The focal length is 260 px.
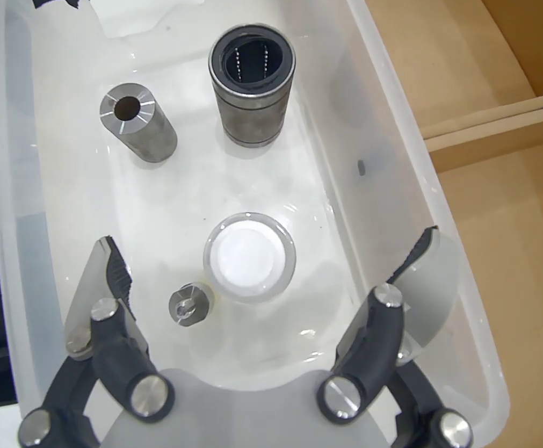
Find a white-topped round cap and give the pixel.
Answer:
(248, 263)

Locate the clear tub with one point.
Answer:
(464, 290)

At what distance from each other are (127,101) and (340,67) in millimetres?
139

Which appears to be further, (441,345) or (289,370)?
(289,370)

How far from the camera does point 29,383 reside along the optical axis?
0.095 metres

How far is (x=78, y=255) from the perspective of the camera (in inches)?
7.60

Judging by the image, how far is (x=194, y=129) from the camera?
213 mm

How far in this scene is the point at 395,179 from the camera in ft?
0.425

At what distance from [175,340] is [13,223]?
0.131 meters

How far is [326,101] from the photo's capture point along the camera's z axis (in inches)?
7.23

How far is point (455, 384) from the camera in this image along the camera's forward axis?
121 millimetres

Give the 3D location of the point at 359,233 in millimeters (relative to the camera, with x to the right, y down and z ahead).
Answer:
(63, 7, 191)

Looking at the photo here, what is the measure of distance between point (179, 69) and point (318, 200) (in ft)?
0.555

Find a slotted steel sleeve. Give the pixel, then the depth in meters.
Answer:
(138, 122), 0.159 meters

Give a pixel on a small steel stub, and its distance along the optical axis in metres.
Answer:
[189, 304], 0.148 metres

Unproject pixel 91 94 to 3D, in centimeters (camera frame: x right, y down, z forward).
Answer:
(-16.0, -11.5, 21.2)

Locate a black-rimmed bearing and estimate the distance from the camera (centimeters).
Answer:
(251, 91), 14.5 centimeters

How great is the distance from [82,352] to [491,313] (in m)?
0.264

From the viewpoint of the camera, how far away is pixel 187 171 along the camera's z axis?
208 mm

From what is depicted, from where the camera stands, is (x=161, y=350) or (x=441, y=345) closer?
(x=441, y=345)

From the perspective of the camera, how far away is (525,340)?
0.197 meters

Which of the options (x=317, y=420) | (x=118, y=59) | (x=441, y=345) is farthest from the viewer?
(x=118, y=59)
